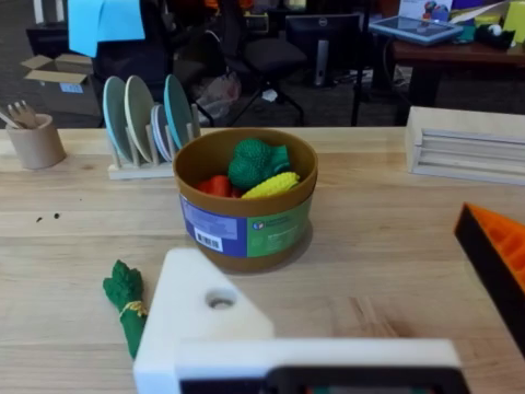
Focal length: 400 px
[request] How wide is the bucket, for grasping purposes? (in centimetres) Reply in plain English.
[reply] Side to side, the width of the bucket is about 12.0 centimetres.
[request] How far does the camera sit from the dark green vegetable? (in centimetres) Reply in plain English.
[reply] The z-distance from the camera to the dark green vegetable is 34.4 centimetres.
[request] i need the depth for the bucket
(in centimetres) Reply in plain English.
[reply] In this image, the depth of the bucket is roughly 34.8 centimetres.
